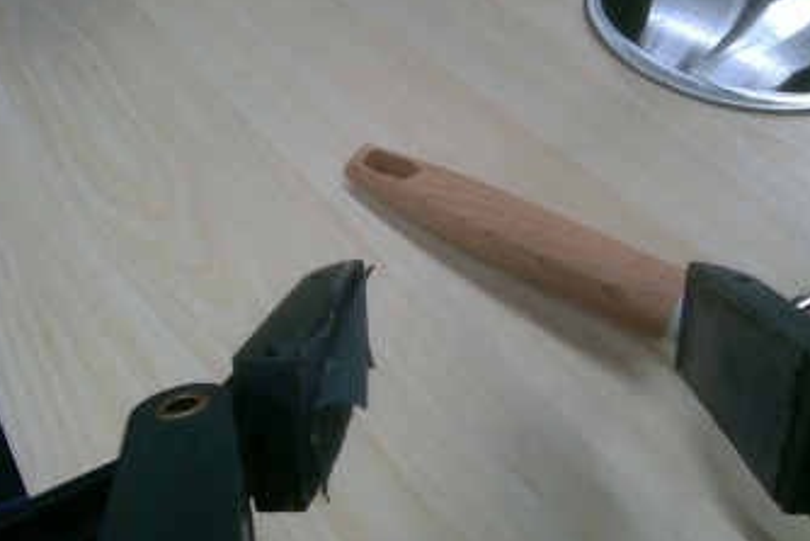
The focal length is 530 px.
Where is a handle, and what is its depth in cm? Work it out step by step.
Pixel: (520, 234)
Opposite edges: (498, 265), (525, 203)
Size in pixels = sqrt((525 - 498)^2 + (265 - 203)^2) = 68 px
Physical size: about 2.1 cm
Distance from the camera = focal length * physical size / size in pixels = 530 * 2.1 / 68 = 16.4 cm
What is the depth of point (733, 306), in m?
0.082
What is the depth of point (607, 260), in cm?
14.7
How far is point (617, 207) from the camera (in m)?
0.187
